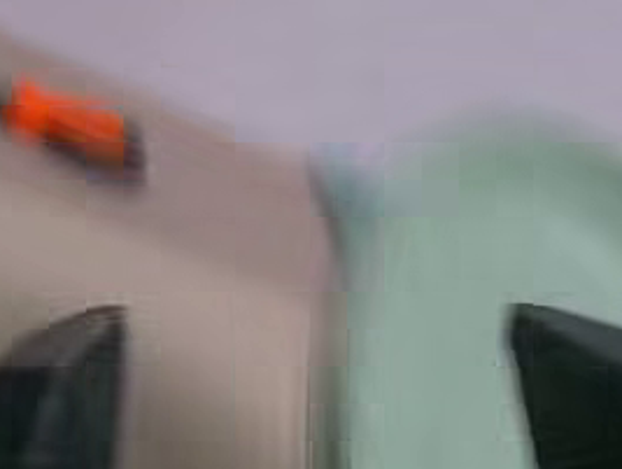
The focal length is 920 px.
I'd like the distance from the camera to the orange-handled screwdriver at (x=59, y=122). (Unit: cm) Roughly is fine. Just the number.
54

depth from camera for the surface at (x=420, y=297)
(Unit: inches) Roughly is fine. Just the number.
7

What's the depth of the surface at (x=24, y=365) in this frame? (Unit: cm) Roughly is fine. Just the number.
8

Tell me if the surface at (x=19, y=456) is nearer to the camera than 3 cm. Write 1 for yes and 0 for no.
0

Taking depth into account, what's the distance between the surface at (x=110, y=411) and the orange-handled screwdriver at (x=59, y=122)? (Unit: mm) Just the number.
468

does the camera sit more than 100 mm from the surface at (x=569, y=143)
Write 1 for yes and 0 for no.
1

